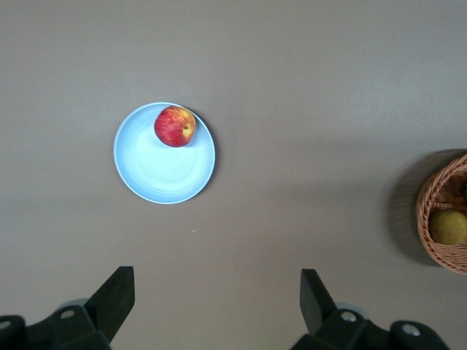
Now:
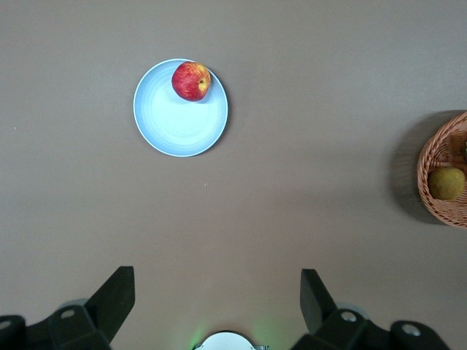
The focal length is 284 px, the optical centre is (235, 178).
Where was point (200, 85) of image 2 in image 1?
[184, 131]
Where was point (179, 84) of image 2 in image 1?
[162, 132]
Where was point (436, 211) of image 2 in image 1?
[438, 257]
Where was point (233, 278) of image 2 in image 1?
[226, 327]
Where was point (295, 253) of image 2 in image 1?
[291, 299]
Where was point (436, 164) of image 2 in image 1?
[436, 205]
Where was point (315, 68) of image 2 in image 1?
[306, 108]
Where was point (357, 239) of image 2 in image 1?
[355, 283]
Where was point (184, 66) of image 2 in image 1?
[166, 113]
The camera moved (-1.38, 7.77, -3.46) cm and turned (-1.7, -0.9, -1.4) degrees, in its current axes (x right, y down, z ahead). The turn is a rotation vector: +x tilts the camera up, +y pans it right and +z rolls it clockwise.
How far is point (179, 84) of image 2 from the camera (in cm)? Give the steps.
Same point in image 1: (162, 132)
Lens distortion: small
Without the rotation = (162, 132) rotated by (1.7, 0.9, 1.4) degrees = (168, 122)
Disparity in y = 122 - 84 = 38 px
Pixels from centre = 122 - 178 = -56 px
Depth = (focal length * move down - pixels from centre * move ahead) / disparity = (284 * 7.77 - (-56) * (-3.46)) / 38 = (2206.68 - 193.76) / 38 = 2012.92 / 38 = 53.0 cm
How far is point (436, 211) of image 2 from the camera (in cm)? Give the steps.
Same point in image 1: (438, 257)
Lens distortion: small
Without the rotation = (438, 257) rotated by (1.7, 0.9, 1.4) degrees = (441, 254)
Disparity in y = 254 - 211 = 43 px
Pixels from centre = 254 - 178 = 76 px
Depth = (focal length * move down - pixels from centre * move ahead) / disparity = (284 * 7.77 - 76 * (-3.46)) / 43 = (2206.68 - (-262.96)) / 43 = 2469.64 / 43 = 57.4 cm
